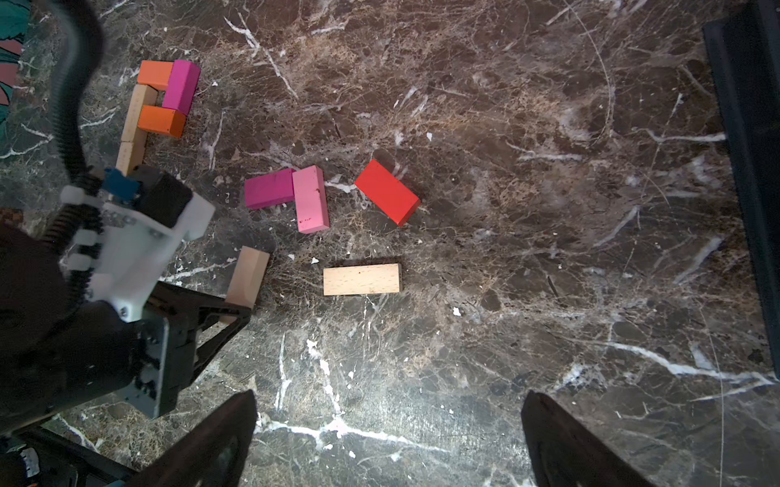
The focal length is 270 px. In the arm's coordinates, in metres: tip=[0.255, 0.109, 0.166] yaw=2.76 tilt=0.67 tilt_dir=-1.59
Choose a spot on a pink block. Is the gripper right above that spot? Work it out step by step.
Pink block: at (311, 197)
Going straight down, the gripper lands at: (435, 340)
Gap right in the picture ~ -0.120 m
Gap up in the picture ~ 0.127 m
Picture right, in the arm's axes = (cos(yaw), sin(yaw)) = (cos(2.76), sin(2.76)) = (-0.928, 0.372)
Picture up, in the arm's axes = (-sin(yaw), cos(yaw)) = (-0.372, -0.928)
Move = gap right * picture right + gap up * picture up = -0.120 * (-0.928, 0.372) + 0.127 * (-0.372, -0.928) = (0.064, -0.162) m
New position = tip + move = (0.255, 0.109) + (0.064, -0.162) = (0.319, -0.053) m
Length of the move = sqrt(0.064**2 + (-0.162)**2) = 0.174 m
Lined up (within 0.02 m)? 0.174 >= 0.02, so no
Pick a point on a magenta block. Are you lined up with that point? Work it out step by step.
Magenta block: at (269, 187)
Going straight down, the gripper lands at: (435, 340)
Gap right in the picture ~ -0.172 m
Gap up in the picture ~ 0.142 m
Picture right, in the arm's axes = (cos(yaw), sin(yaw)) = (cos(2.76), sin(2.76)) = (-0.928, 0.372)
Picture up, in the arm's axes = (-sin(yaw), cos(yaw)) = (-0.372, -0.928)
Move = gap right * picture right + gap up * picture up = -0.172 * (-0.928, 0.372) + 0.142 * (-0.372, -0.928) = (0.107, -0.196) m
New position = tip + move = (0.255, 0.109) + (0.107, -0.196) = (0.362, -0.087) m
Length of the move = sqrt(0.107**2 + (-0.196)**2) = 0.223 m
Lined up (within 0.02 m)? 0.223 >= 0.02, so no
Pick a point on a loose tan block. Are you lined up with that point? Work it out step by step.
Loose tan block: at (362, 279)
Going straight down, the gripper lands at: (435, 340)
Gap right in the picture ~ -0.064 m
Gap up in the picture ~ 0.051 m
Picture right, in the arm's axes = (cos(yaw), sin(yaw)) = (cos(2.76), sin(2.76)) = (-0.928, 0.372)
Picture up, in the arm's axes = (-sin(yaw), cos(yaw)) = (-0.372, -0.928)
Move = gap right * picture right + gap up * picture up = -0.064 * (-0.928, 0.372) + 0.051 * (-0.372, -0.928) = (0.040, -0.071) m
New position = tip + move = (0.255, 0.109) + (0.040, -0.071) = (0.295, 0.038) m
Length of the move = sqrt(0.040**2 + (-0.071)**2) = 0.081 m
Lined up (within 0.02 m)? 0.081 >= 0.02, so no
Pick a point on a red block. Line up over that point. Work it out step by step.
Red block: at (386, 191)
Going straight down, the gripper lands at: (435, 340)
Gap right in the picture ~ -0.041 m
Gap up in the picture ~ 0.127 m
Picture right, in the arm's axes = (cos(yaw), sin(yaw)) = (cos(2.76), sin(2.76)) = (-0.928, 0.372)
Picture up, in the arm's axes = (-sin(yaw), cos(yaw)) = (-0.372, -0.928)
Move = gap right * picture right + gap up * picture up = -0.041 * (-0.928, 0.372) + 0.127 * (-0.372, -0.928) = (-0.009, -0.133) m
New position = tip + move = (0.255, 0.109) + (-0.009, -0.133) = (0.246, -0.024) m
Length of the move = sqrt((-0.009)**2 + (-0.133)**2) = 0.133 m
Lined up before moving (within 0.02 m)? 0.133 >= 0.02, so no
